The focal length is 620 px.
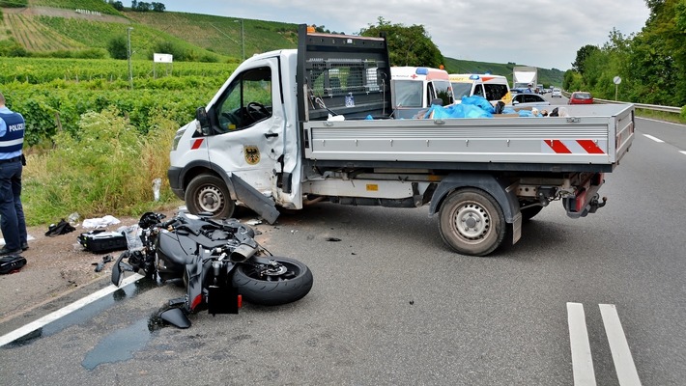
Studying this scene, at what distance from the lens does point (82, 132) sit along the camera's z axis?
12.0 meters

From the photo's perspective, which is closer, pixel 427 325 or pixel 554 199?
pixel 427 325

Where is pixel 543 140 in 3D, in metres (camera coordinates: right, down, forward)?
(1.99, -0.52, 6.19)

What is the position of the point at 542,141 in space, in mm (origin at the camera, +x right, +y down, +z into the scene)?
(1984, -514, 6191)

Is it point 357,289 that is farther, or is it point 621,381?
point 357,289

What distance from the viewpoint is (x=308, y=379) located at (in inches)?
157

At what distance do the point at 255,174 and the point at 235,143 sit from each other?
506 millimetres

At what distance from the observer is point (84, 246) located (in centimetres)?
726

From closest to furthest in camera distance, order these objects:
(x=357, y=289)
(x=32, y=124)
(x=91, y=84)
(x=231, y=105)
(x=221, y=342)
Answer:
1. (x=221, y=342)
2. (x=357, y=289)
3. (x=231, y=105)
4. (x=32, y=124)
5. (x=91, y=84)

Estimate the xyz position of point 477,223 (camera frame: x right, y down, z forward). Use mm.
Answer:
(1480, 334, 6836)

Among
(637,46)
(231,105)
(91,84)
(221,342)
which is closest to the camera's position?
(221,342)

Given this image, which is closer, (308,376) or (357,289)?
(308,376)

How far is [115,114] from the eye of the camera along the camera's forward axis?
13117 mm

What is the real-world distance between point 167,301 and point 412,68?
11.9 metres

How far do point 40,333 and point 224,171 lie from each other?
3.91 metres

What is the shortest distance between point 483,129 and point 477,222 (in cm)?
104

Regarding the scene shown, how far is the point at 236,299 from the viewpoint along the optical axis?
5.09 meters

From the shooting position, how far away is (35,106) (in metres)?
18.8

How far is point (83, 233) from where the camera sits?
7.78 meters

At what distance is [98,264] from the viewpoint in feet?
22.0

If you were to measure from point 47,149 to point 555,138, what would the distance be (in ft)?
52.1

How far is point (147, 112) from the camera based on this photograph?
69.9ft

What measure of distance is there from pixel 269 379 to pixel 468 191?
3.64 metres
